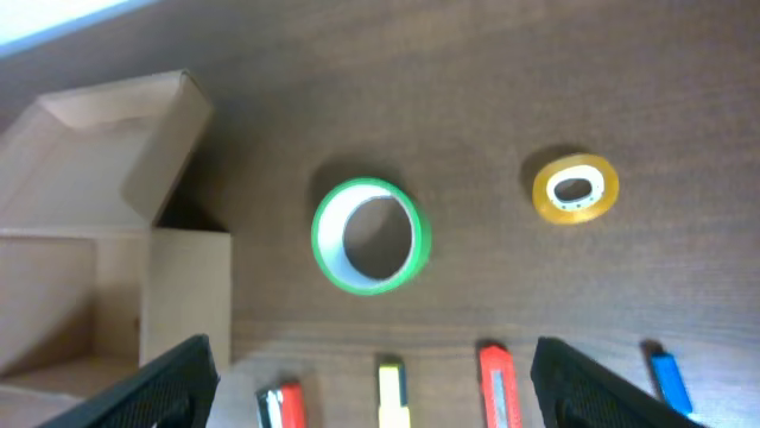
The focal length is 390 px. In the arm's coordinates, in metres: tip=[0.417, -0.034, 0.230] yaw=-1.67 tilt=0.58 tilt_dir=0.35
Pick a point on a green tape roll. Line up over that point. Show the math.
Green tape roll: pixel (358, 190)
Spot straight below the gripper: (455, 280)
Error right in the picture ≈ -0.074 m
Error up in the picture ≈ 0.072 m
Picture right, in the arm's axes = (cos(yaw), sin(yaw)) = (cos(-1.67), sin(-1.67)) = (-0.099, -0.995)
Picture up, in the arm's axes = (-sin(yaw), cos(yaw)) = (0.995, -0.099)
Move = error right * picture right + error up * picture up = -0.074 * (-0.099, -0.995) + 0.072 * (0.995, -0.099) = (0.079, 0.067) m
New position = tip + move = (0.417, -0.034) + (0.079, 0.067) = (0.496, 0.033) m
Length of the move = sqrt(0.079^2 + 0.067^2) = 0.104 m
Already lined up (within 0.02 m)? 0.104 >= 0.02, so no
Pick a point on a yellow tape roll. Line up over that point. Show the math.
Yellow tape roll: pixel (578, 167)
Spot straight below the gripper: (455, 280)
Error right in the picture ≈ 0.093 m
Error up in the picture ≈ 0.088 m
Picture right, in the arm's axes = (cos(yaw), sin(yaw)) = (cos(-1.67), sin(-1.67)) = (-0.099, -0.995)
Picture up, in the arm's axes = (-sin(yaw), cos(yaw)) = (0.995, -0.099)
Move = error right * picture right + error up * picture up = 0.093 * (-0.099, -0.995) + 0.088 * (0.995, -0.099) = (0.078, -0.101) m
New position = tip + move = (0.417, -0.034) + (0.078, -0.101) = (0.495, -0.135) m
Length of the move = sqrt(0.078^2 + (-0.101)^2) = 0.128 m
Already lined up (within 0.02 m)? 0.128 >= 0.02, so no
